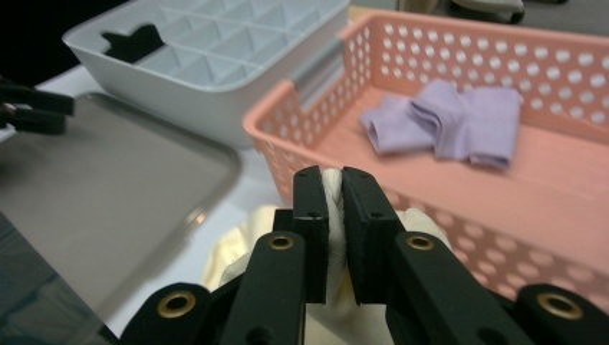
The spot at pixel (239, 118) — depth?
around 11 inches
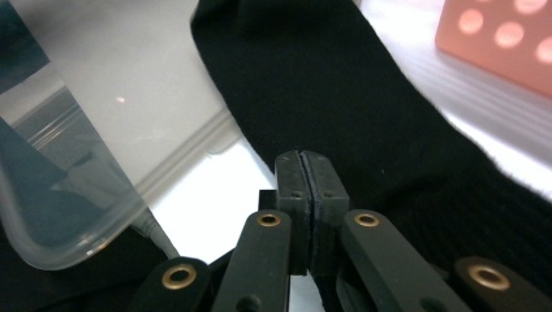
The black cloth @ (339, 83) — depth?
around 5 inches
